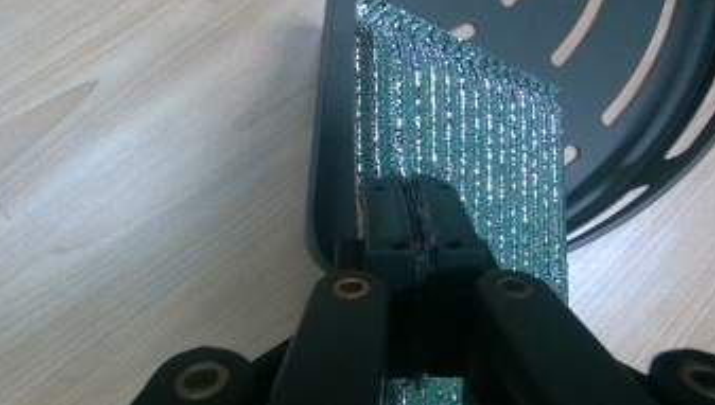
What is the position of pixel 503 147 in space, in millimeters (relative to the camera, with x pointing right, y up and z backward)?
(52, 20, -163)

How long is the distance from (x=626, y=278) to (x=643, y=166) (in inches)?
2.23

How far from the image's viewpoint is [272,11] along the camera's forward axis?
218 mm

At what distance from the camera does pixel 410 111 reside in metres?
0.136

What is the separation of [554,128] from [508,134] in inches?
1.05

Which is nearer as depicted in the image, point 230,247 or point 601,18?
point 230,247

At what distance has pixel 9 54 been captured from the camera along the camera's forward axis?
0.200 metres

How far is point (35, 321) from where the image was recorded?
0.621ft

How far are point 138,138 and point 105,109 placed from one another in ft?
0.065

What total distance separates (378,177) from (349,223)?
0.291 ft

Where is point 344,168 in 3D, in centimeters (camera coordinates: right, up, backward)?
(-0.6, 1.6, -21.1)

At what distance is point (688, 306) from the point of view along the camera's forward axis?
228 millimetres

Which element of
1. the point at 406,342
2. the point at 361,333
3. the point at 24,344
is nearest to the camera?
the point at 361,333

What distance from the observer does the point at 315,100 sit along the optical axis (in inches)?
8.47

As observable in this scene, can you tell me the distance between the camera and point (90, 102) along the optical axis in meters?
0.202

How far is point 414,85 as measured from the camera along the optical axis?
138 millimetres

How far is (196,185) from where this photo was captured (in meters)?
0.204

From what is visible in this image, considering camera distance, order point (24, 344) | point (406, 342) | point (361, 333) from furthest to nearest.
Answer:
1. point (24, 344)
2. point (406, 342)
3. point (361, 333)

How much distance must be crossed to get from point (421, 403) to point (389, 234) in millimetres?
40

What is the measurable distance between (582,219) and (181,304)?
18.6 centimetres

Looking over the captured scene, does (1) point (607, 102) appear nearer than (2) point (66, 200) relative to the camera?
No

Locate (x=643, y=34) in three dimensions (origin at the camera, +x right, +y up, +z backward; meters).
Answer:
(0.152, 0.089, -0.241)

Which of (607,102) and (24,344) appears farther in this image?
(607,102)
